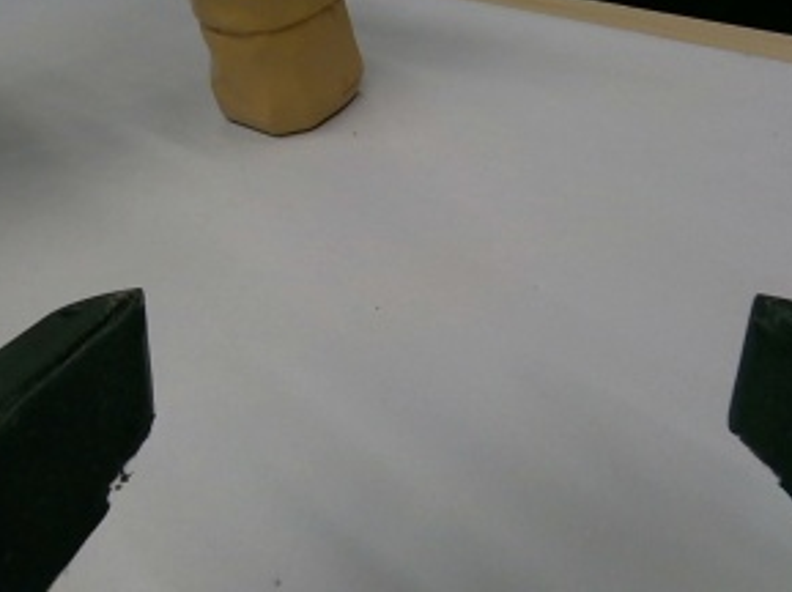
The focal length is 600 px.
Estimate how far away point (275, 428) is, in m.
0.191
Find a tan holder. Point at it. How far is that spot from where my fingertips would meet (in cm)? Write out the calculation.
Where the fingertips would meet: at (426, 309), depth ≈ 11.2 cm
Tan holder: at (275, 39), depth ≈ 28.6 cm
Forward = object depth - fingertip depth = 28.6 - 11.2 = 17.4 cm
Right of the fingertips ≈ -5.9 cm
Down from the fingertips ≈ -11.7 cm
Distance = sqrt(forward^2 + right^2 + down^2) = sqrt(17.4^2 + (-5.9)^2 + (-11.7)^2) = 21.8 cm
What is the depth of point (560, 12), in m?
0.473
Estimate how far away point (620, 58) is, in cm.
36.1
